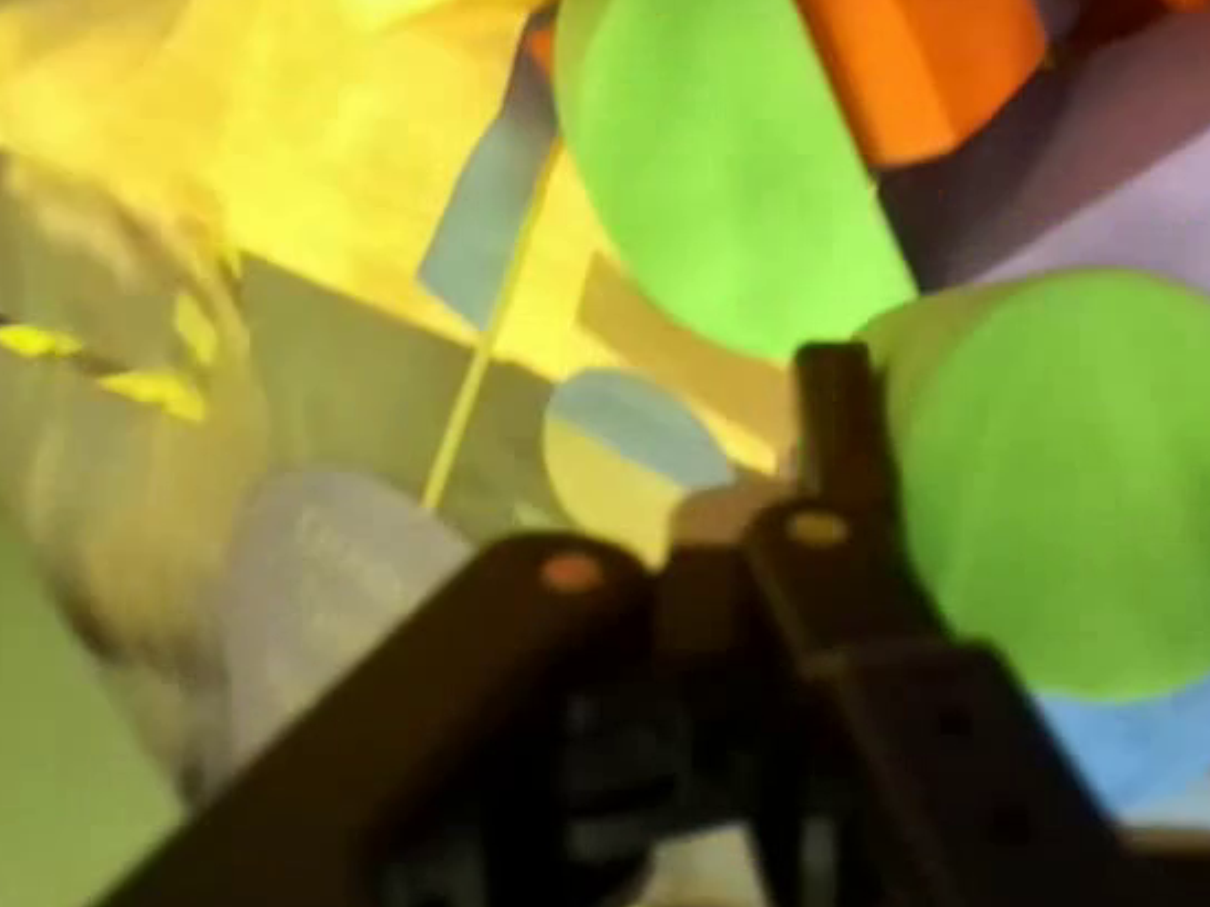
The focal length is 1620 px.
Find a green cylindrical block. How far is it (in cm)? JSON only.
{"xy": [1105, 502], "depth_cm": 14.1}
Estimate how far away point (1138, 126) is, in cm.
23.7
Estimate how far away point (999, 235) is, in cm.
24.5
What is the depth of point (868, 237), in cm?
23.7
